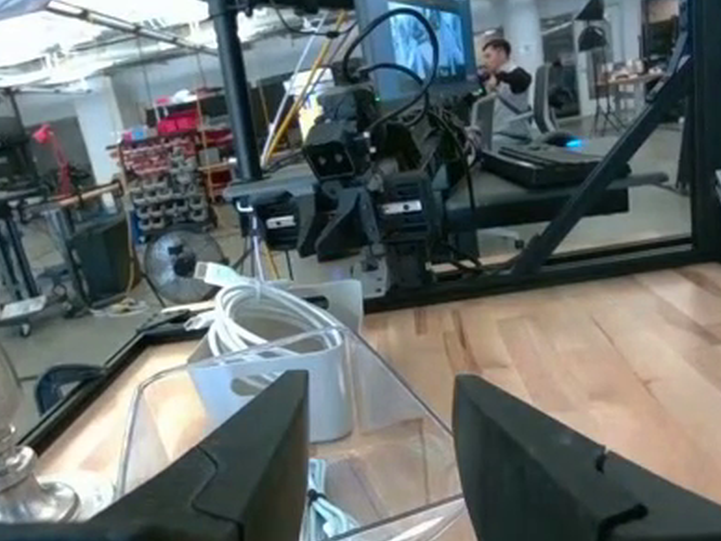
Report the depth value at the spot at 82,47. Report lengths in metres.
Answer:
3.86
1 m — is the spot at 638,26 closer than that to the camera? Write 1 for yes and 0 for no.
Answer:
0
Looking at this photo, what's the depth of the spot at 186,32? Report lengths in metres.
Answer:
4.07
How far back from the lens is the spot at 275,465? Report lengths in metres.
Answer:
0.07
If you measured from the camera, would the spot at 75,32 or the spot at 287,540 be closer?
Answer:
spot at 287,540
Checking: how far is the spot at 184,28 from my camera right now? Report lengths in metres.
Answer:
4.06
